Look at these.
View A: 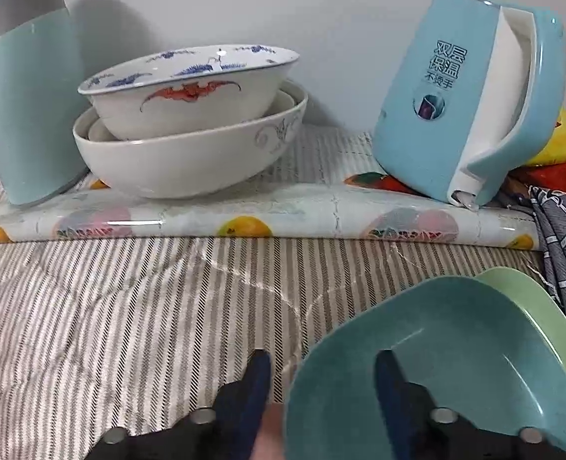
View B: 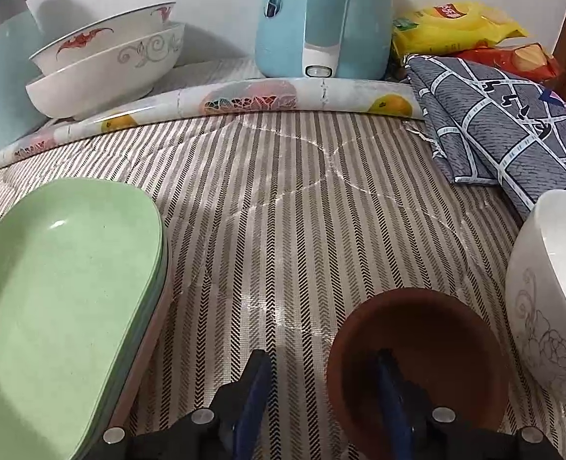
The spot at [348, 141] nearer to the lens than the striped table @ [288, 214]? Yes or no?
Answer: No
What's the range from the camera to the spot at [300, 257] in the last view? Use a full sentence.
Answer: From where the picture was taken, the spot at [300, 257] in the last view is about 0.158 metres away.
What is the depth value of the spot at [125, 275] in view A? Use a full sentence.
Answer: The spot at [125, 275] in view A has a depth from the camera of 0.196 metres.
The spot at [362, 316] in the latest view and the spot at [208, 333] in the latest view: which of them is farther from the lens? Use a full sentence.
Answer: Ranking the spot at [362, 316] in the latest view and the spot at [208, 333] in the latest view by depth, the farther comes out as the spot at [208, 333] in the latest view.
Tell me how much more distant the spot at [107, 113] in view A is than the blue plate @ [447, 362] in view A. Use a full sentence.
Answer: Taking the blue plate @ [447, 362] in view A as the reference, the spot at [107, 113] in view A is farther away by 0.050 metres.
